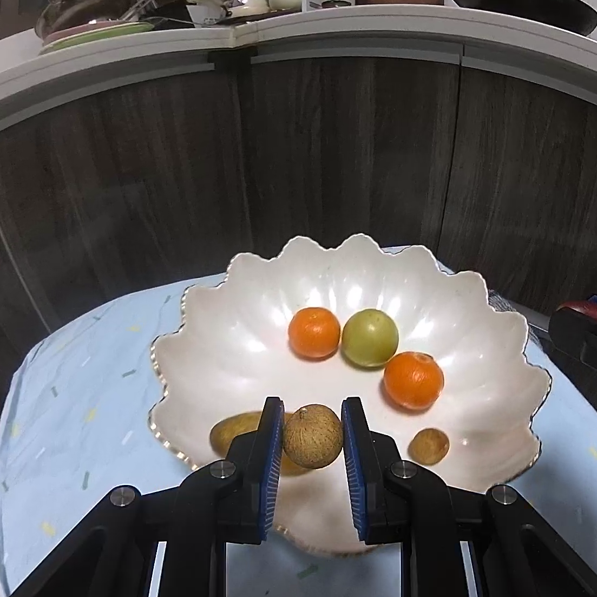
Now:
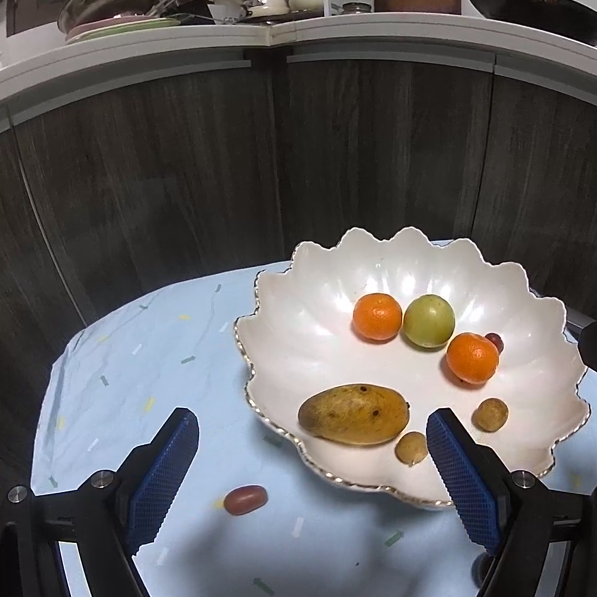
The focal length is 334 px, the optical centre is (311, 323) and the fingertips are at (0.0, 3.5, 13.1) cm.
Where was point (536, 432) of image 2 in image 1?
[478, 468]
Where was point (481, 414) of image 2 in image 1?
[416, 445]
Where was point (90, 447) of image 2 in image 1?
[38, 455]
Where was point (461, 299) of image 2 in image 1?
[412, 312]
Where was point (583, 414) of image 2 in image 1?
[533, 451]
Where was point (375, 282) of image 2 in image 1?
[319, 293]
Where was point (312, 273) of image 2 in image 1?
[248, 285]
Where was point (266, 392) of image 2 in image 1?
[177, 414]
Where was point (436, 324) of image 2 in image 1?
[374, 342]
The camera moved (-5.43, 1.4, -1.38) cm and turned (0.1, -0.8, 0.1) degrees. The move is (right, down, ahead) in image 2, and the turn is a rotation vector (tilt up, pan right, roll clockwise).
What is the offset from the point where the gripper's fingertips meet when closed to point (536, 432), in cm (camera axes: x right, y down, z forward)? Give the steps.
Match in image 1: (478, 468)
Lens distortion: too large to triangulate
Depth by eye ≈ 19.6 cm
Right of the camera ≈ 16.7 cm
Down from the camera ≈ 8.1 cm
From the fingertips = (right, down, depth) − fingertips = (16.7, 8.1, 19.6) − (0.0, 3.5, 13.1) = (16.7, 4.6, 6.5) cm
Between the fingers? no
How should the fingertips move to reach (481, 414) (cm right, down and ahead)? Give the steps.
Match in image 1: (416, 445)
Lens distortion: too large to triangulate
Depth by eye ≈ 22.2 cm
Right of the camera ≈ 12.9 cm
Down from the camera ≈ 6.9 cm
From the fingertips = (right, down, depth) − fingertips = (12.9, 6.9, 22.2) − (0.0, 3.5, 13.1) = (12.9, 3.4, 9.1) cm
Between the fingers? no
